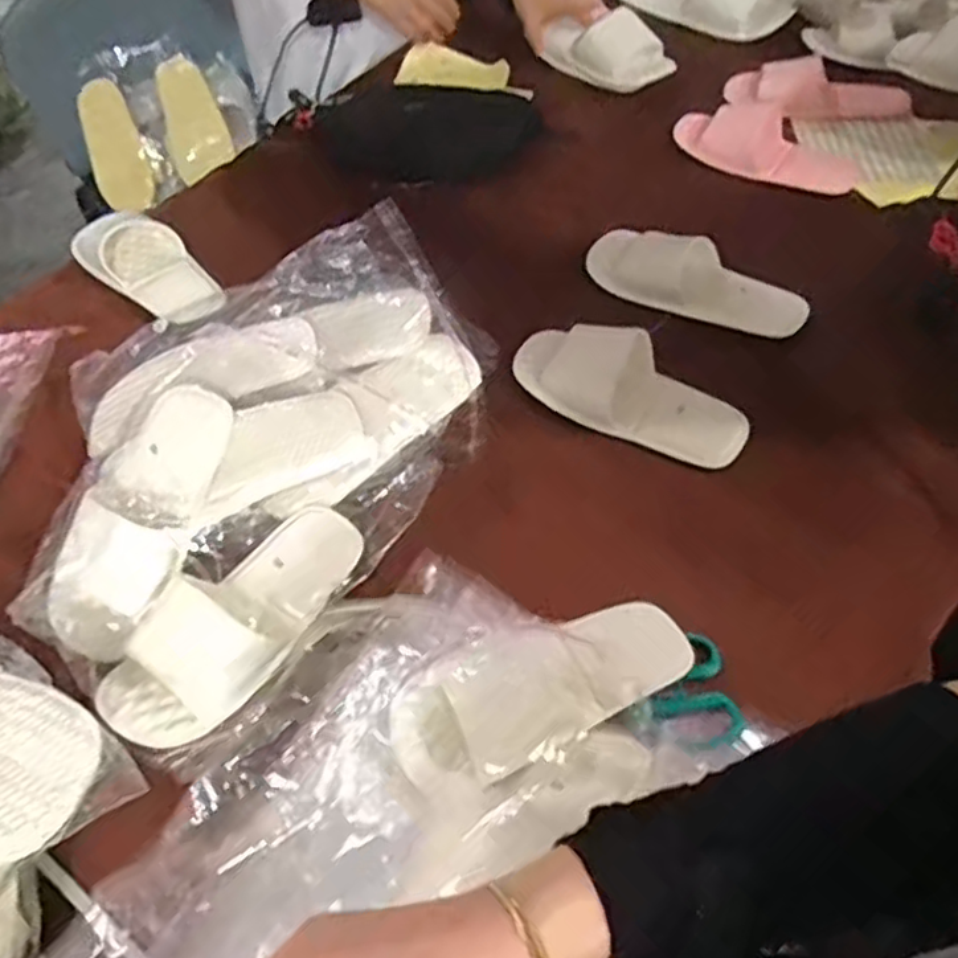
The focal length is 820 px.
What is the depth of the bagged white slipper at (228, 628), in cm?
64.8
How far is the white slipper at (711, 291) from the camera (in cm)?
86.9
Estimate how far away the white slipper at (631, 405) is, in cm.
78.1
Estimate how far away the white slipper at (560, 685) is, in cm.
58.4
